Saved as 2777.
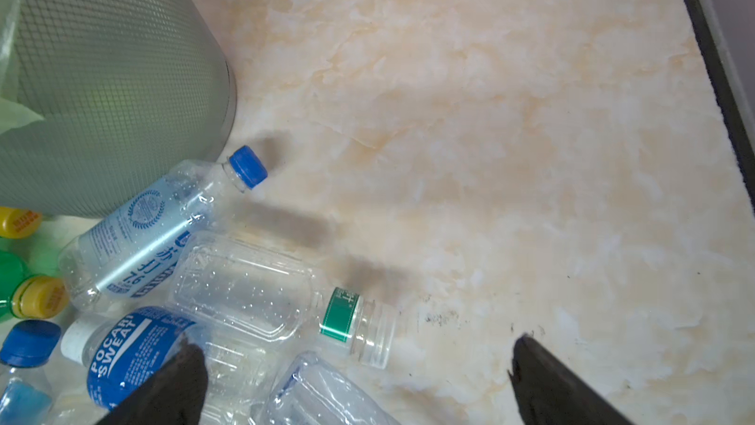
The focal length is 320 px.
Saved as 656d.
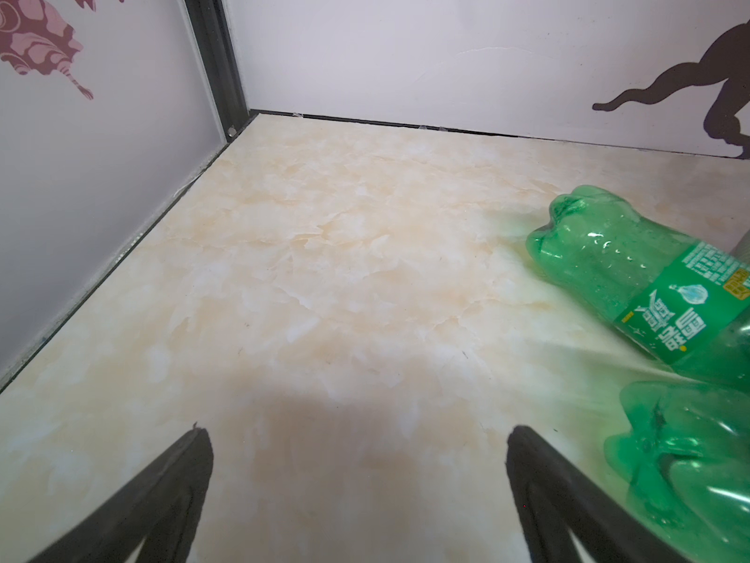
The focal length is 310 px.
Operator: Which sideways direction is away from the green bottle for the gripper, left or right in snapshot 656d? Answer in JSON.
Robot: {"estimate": "left"}
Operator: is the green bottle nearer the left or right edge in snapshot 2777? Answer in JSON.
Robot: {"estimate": "left"}
